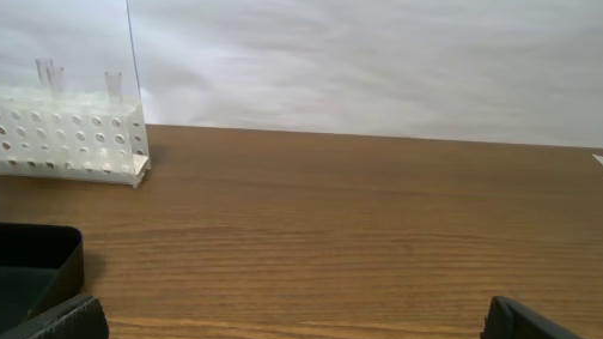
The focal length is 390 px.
Question: how far ahead along the gripper direction is the test tube @ (119, 98)
Answer: 363 millimetres

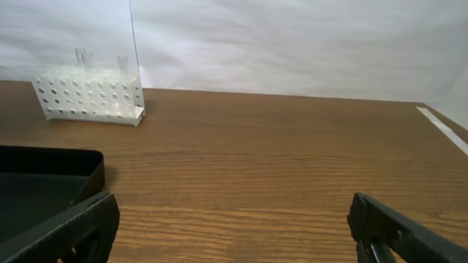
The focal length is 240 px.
Question: how far ahead along the gripper direction is the tray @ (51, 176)
Answer: 158 millimetres

